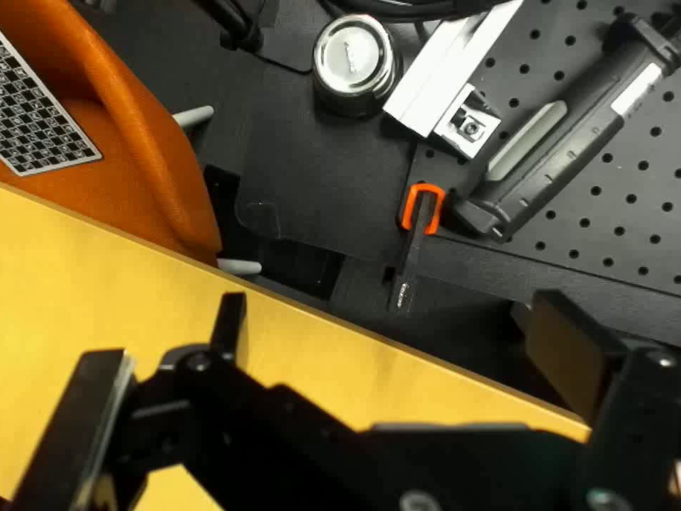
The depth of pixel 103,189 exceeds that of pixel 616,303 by 627 millimetres.
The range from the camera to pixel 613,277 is 439 millimetres.
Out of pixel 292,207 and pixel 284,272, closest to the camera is pixel 292,207.
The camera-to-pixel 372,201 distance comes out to 463 millimetres.
